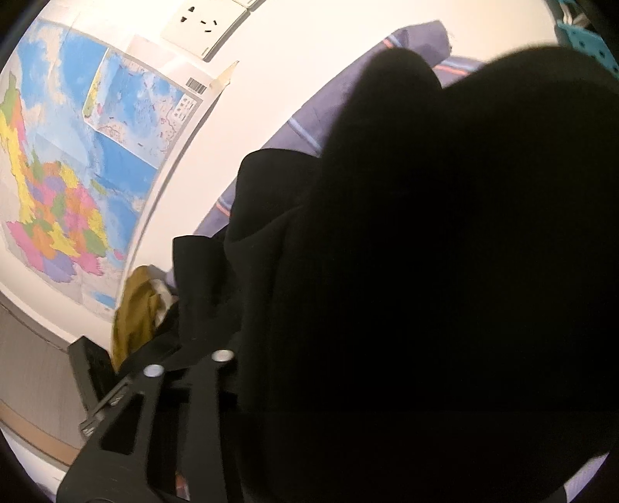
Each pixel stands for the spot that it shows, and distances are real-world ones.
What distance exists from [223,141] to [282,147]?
8.7 cm

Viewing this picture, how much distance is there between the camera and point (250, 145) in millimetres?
307

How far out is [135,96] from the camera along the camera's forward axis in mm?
212

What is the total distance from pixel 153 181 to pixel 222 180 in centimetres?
12.6

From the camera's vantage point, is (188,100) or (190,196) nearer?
(188,100)

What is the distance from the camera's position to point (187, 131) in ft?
0.903

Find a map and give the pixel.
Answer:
(66,162)

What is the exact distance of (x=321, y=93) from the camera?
25.1 centimetres

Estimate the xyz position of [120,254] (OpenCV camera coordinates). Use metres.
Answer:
(-0.443, 0.009, 0.431)

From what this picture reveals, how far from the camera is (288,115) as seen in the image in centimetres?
27.9

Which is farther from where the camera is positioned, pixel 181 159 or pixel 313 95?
pixel 181 159

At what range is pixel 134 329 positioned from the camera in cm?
32.9

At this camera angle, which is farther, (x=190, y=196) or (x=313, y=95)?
(x=190, y=196)

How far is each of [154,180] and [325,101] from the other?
29.1 cm

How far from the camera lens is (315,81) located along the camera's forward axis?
24.6cm

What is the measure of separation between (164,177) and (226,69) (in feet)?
0.645

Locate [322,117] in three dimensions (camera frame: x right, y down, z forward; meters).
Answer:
(0.017, -0.168, 0.268)

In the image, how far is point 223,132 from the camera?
286 mm
